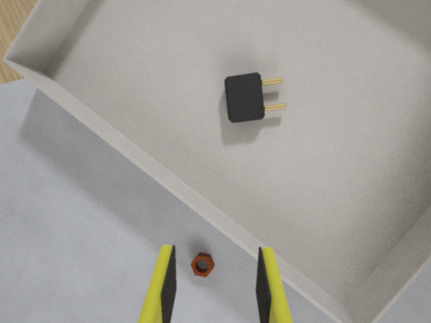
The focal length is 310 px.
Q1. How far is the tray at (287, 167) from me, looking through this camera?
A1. Approx. 23.5 cm

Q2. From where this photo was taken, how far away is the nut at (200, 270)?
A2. Approx. 24.6 cm

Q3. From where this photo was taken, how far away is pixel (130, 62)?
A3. Approx. 25.2 cm

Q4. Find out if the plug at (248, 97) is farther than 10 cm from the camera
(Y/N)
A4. Y

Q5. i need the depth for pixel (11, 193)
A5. Approx. 27.5 cm

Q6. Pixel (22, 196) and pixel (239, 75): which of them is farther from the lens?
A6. Pixel (22, 196)

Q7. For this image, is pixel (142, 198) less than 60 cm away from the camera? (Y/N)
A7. Y

